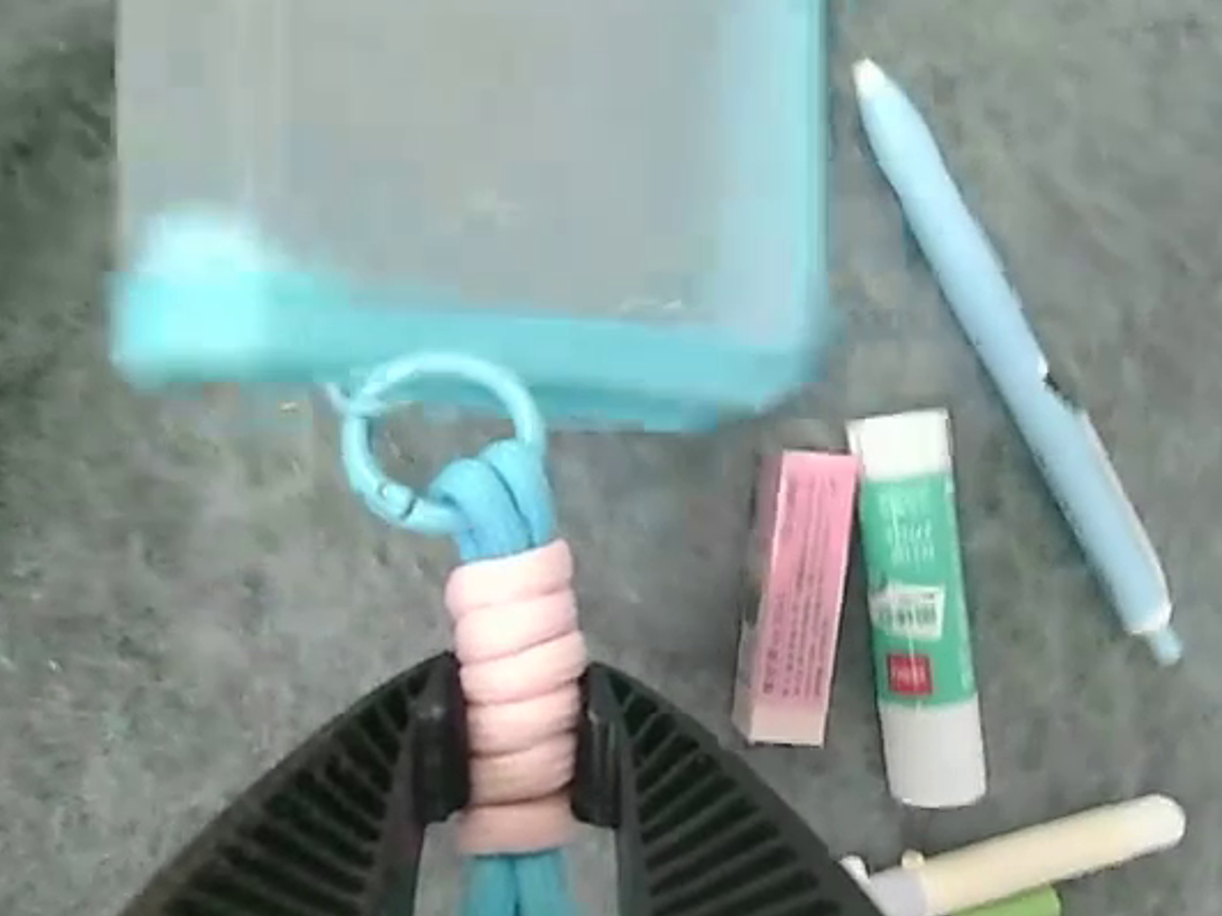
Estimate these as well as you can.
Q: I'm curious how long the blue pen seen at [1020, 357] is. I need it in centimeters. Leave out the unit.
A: 14.9
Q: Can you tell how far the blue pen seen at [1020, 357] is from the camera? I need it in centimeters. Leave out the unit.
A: 21.8
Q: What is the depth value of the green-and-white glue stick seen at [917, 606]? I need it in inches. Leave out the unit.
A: 8.3
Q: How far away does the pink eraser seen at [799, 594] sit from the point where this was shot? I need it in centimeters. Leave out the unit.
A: 20.7
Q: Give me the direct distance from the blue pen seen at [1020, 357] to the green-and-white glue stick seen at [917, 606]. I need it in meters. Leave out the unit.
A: 0.057
